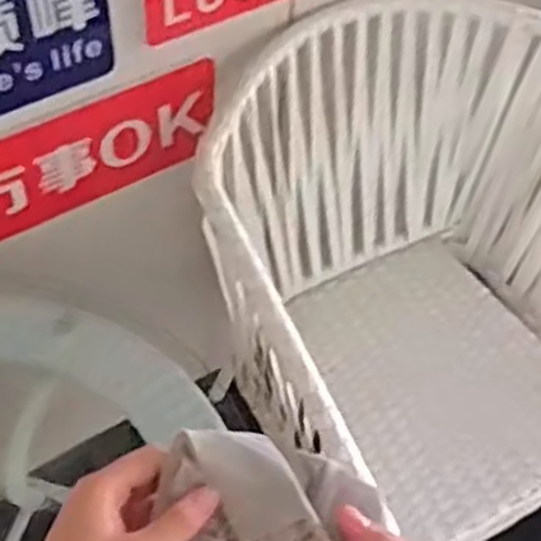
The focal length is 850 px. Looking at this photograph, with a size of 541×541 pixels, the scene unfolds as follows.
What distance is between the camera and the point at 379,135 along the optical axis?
1.240 metres

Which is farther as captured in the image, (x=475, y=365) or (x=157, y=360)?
(x=475, y=365)

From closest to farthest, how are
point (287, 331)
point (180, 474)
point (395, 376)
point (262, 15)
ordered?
point (180, 474) < point (287, 331) < point (262, 15) < point (395, 376)

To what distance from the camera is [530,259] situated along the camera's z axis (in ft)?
4.485

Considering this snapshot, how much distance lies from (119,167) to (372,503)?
73.0 cm

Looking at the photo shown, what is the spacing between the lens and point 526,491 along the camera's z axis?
3.758 ft

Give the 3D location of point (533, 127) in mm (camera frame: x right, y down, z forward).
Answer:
(379, -204, 1247)

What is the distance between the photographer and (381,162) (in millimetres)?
1270

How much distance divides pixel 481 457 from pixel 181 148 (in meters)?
0.588

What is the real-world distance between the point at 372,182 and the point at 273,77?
0.945 ft

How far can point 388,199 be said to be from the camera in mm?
1313

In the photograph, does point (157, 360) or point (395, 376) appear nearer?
point (157, 360)

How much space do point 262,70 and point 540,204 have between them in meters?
0.522

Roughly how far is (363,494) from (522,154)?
3.165ft

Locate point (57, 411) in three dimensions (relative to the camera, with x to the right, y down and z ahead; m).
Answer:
(-0.239, 0.159, 0.951)

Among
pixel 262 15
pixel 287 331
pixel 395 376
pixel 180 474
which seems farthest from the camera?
pixel 395 376

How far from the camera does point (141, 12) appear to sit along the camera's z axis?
92.3cm

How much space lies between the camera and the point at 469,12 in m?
1.136

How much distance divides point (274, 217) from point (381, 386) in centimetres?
30.0

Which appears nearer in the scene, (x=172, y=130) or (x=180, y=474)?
(x=180, y=474)

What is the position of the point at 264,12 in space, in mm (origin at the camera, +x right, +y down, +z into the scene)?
(-8, -307, 1038)

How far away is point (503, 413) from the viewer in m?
1.243

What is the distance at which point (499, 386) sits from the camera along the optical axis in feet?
4.184
